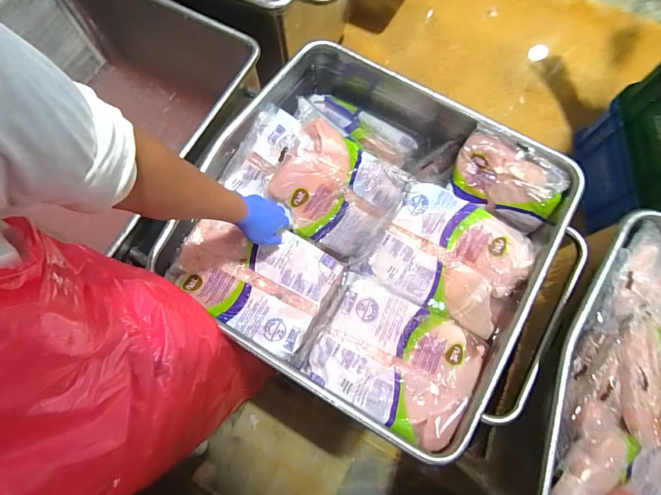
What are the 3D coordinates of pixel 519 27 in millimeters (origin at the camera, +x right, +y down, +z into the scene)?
(886, -1028, 1741)

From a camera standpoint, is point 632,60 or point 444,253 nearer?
point 444,253

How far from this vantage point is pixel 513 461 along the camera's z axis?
35.05 inches

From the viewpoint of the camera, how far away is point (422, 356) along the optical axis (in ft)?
2.228

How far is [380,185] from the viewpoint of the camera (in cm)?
81.1

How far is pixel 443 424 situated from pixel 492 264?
31.8 centimetres

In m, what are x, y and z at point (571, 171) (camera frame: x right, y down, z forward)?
(0.487, -0.153, 0.748)

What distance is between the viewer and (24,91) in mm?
199

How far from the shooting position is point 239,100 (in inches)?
35.91

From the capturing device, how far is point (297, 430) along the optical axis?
4.095 feet

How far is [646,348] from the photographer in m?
0.677

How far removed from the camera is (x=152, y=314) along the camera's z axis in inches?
18.95

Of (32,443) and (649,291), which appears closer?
(32,443)

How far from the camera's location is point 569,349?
649mm

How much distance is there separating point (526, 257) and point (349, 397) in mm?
435

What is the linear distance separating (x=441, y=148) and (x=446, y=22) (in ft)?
4.016

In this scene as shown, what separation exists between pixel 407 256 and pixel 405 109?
1.265 ft

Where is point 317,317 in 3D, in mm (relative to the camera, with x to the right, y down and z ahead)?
(-27, 143, 737)

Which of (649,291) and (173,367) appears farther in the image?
(649,291)

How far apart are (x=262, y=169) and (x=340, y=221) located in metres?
0.199

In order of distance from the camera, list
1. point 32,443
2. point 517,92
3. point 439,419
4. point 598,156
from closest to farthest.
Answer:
point 32,443, point 439,419, point 598,156, point 517,92

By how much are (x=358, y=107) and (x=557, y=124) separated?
1124mm

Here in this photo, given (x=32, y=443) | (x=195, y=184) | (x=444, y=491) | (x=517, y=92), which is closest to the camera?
(x=32, y=443)
